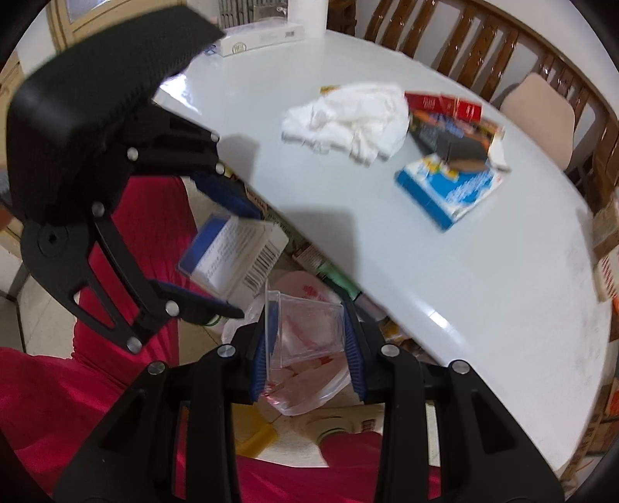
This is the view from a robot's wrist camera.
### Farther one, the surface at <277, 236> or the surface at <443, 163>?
the surface at <443, 163>

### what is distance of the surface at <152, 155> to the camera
about 8.8 cm

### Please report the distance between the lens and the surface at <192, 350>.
about 59.3 cm

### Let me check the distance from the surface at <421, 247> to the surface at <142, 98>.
about 19.6 cm

